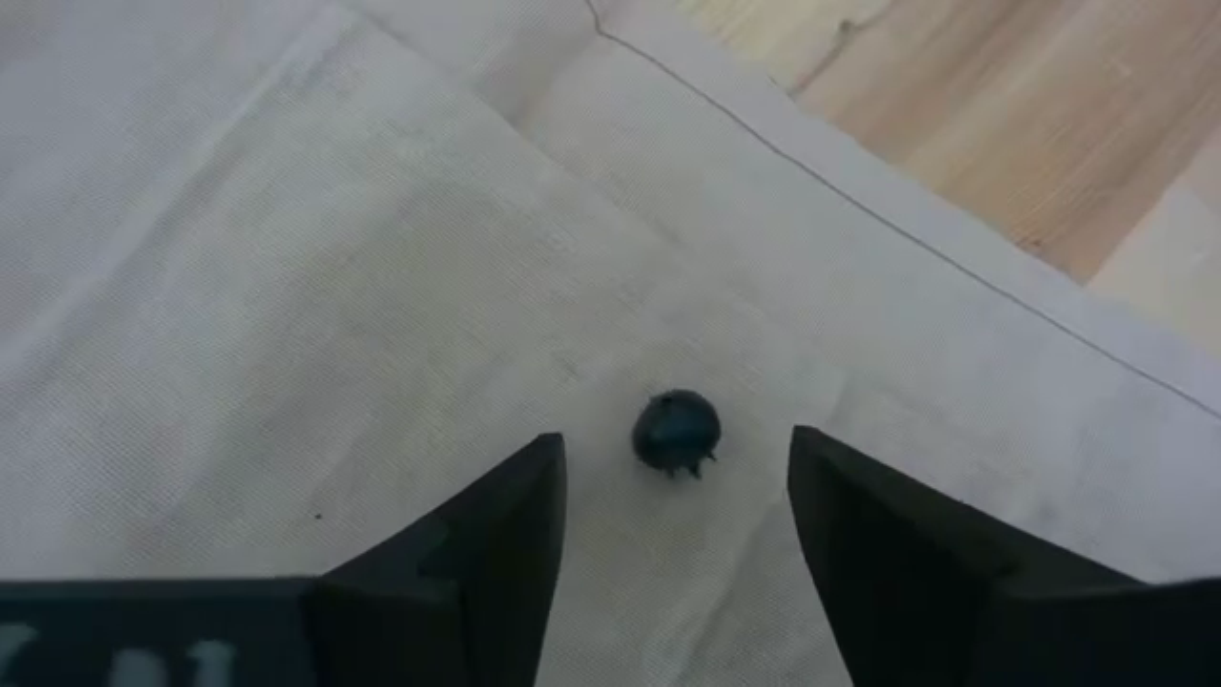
Quick check: width of the small glossy dark berry? A rough figure will do. Say it as you would aloud.
Answer:
Fourteen millimetres
I want to know how far the small glossy dark berry is from the camera. A rough figure will do. Say it as you would aloud.
Answer:
One hundred ten millimetres
At what distance from the camera does the beige cloth appear? A rough figure will do. Say it as you would aloud.
Answer:
One hundred eleven millimetres
